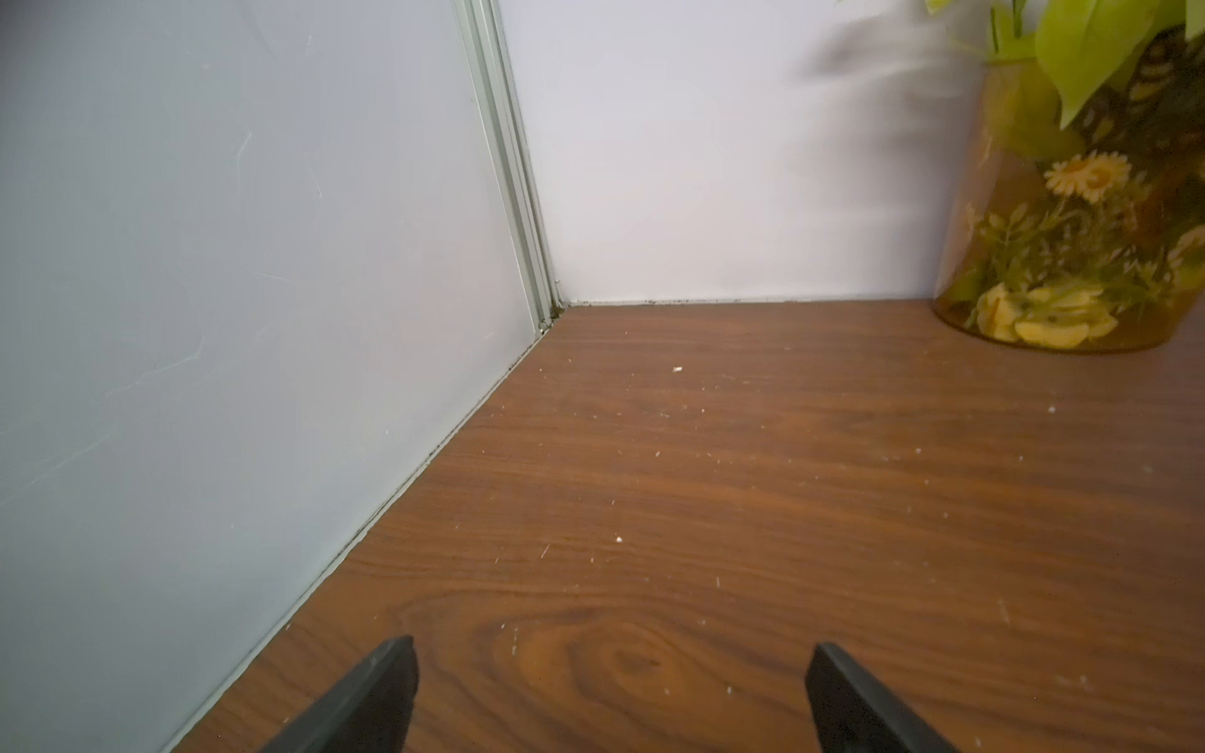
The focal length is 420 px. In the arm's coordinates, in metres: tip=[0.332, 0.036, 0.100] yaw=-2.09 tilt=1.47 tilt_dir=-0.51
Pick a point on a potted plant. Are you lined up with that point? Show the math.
Potted plant: at (1076, 261)
Spot straight below the gripper: below the picture
Gap right in the picture ≈ 0.315 m
Gap up in the picture ≈ 0.233 m
Picture right, in the arm's axes = (cos(yaw), sin(yaw)) = (cos(-2.09), sin(-2.09)) = (-0.496, -0.868)
Picture up, in the arm's axes = (-sin(yaw), cos(yaw)) = (0.868, -0.496)
Move = gap right × picture right + gap up × picture up = 0.315 × (-0.496, -0.868) + 0.233 × (0.868, -0.496) = (0.046, -0.389) m
New position = tip + move = (0.332, 0.036) + (0.046, -0.389) = (0.378, -0.353) m
Length of the move = √(0.046² + (-0.389)²) = 0.392 m
Lined up (within 0.02 m)? 0.392 ≥ 0.02, so no
